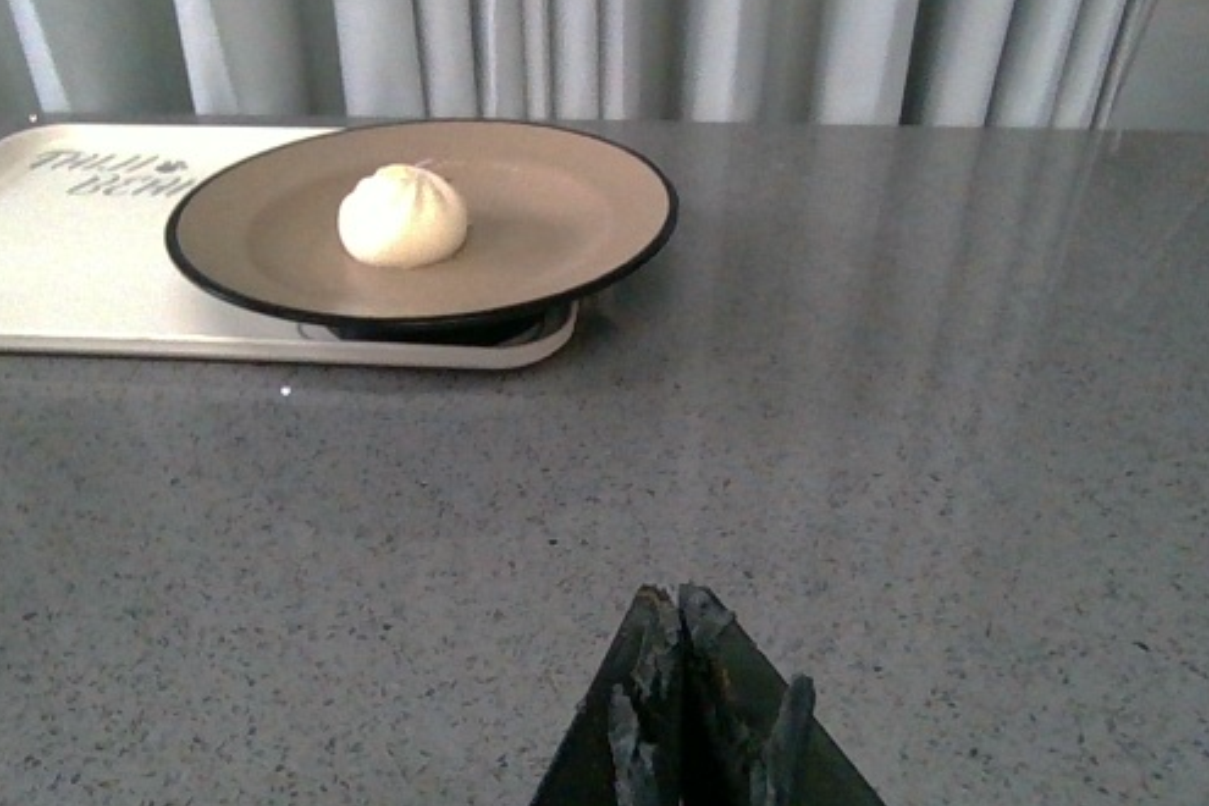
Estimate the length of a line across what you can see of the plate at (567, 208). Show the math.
Actual span ≈ 21.4 cm
Edge pixels: (167, 245), (674, 212)
Span in the image = √((674 − 167)² + (245 − 212)²) = 508 px
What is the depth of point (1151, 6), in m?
0.65
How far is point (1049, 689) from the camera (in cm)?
27.0
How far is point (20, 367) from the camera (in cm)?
42.0
